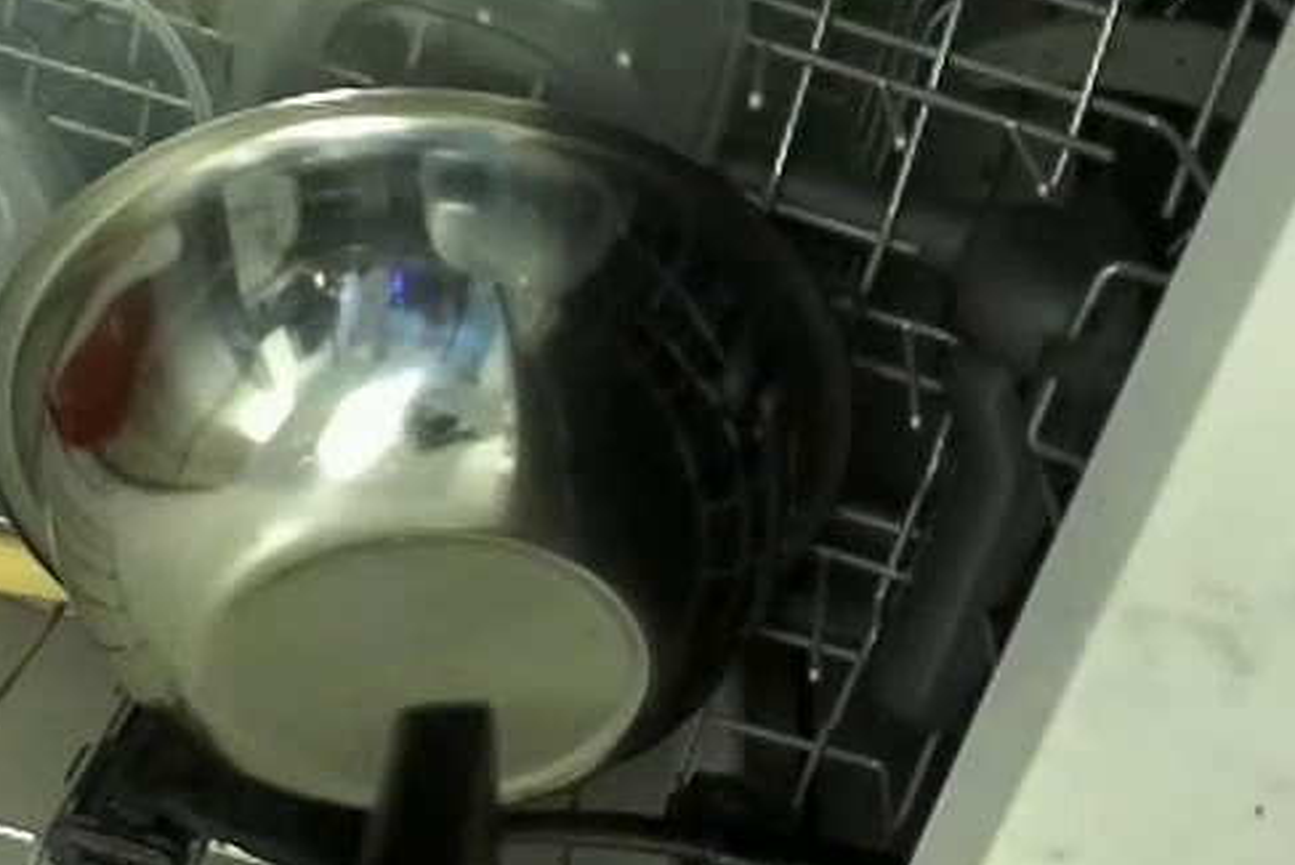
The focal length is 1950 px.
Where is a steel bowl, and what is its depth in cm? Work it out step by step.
Location: (416, 384)
Edges: (64, 208), (737, 637)
Size in the image = sqrt((737 - 64)**2 + (637 - 208)**2) = 798 px
Actual size ~ 24.1 cm
Distance = focal length * actual size / size in the image = 1950 * 24.1 / 798 = 58.9 cm
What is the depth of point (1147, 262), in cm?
61.0
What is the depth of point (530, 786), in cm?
63.4
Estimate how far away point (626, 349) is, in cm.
57.8
